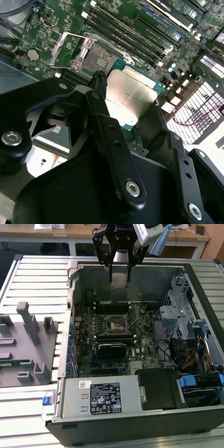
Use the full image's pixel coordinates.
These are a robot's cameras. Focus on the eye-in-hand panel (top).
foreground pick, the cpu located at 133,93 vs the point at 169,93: the cpu located at 133,93
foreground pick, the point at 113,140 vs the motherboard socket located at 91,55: the point at 113,140
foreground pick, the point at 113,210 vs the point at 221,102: the point at 113,210
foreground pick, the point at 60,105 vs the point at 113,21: the point at 60,105
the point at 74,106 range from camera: 0.107 m
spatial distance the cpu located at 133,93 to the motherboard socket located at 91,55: 0.204 m
